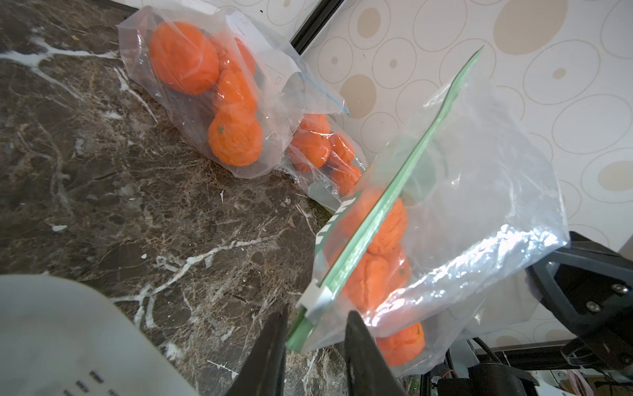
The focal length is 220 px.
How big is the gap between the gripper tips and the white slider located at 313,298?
About 12 mm

